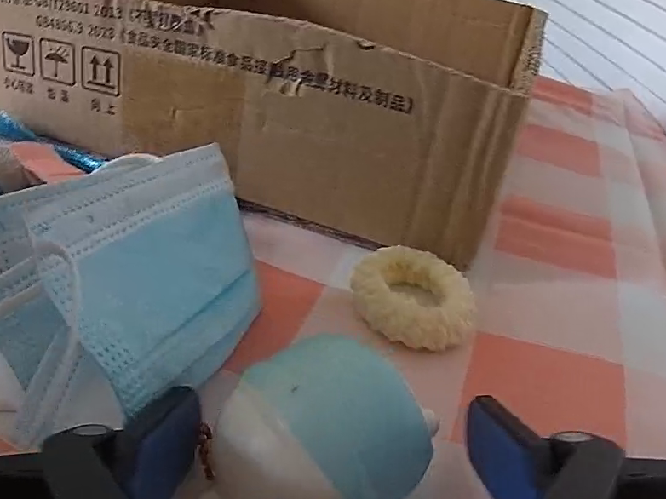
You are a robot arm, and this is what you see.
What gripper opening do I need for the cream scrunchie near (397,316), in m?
0.044 metres
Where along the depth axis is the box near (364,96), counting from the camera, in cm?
21.4 centimetres
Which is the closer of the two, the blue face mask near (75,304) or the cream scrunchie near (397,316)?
the blue face mask
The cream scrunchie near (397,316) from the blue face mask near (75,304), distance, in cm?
10.9 centimetres
